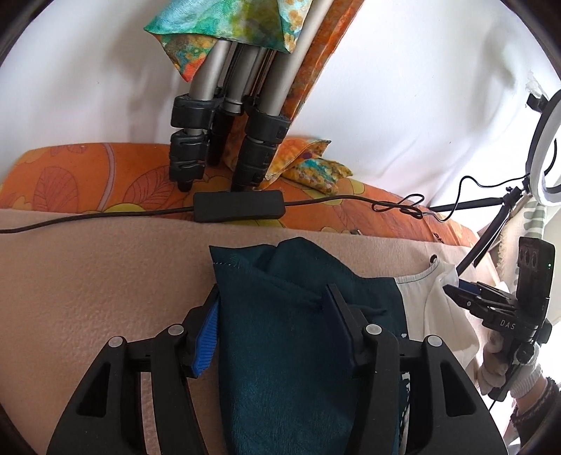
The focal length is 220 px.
What's the straight distance from the garment at (290,350) over to the surface at (129,242) in inches? Round it. Answer: 5
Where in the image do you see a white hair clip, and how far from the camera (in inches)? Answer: Not in view.
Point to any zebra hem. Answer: Not in the image.
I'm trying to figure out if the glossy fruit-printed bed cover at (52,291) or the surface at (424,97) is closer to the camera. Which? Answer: Not in this picture.
